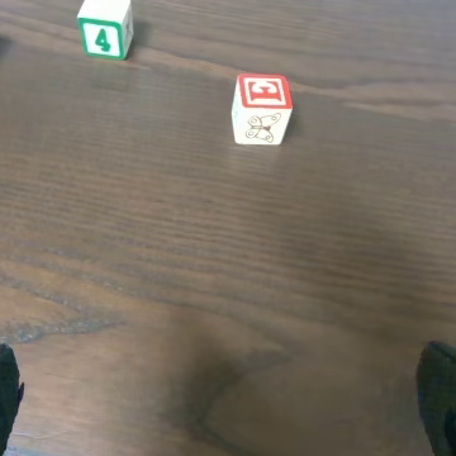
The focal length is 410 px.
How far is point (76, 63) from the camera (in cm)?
28.6
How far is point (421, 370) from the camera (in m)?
0.093
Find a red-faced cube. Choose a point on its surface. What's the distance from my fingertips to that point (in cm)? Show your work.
Where the fingertips would meet: at (210, 377), depth ≈ 9.5 cm
Red-faced cube: at (261, 103), depth ≈ 23.7 cm
Forward = object depth - fingertip depth = 23.7 - 9.5 = 14.2 cm
Right of the fingertips ≈ 2.9 cm
Down from the fingertips ≈ -10.6 cm
Total distance = √(forward² + right² + down²) = √(14.2² + 2.9² + (-10.6)²) = 18.0 cm
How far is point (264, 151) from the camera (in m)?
0.258
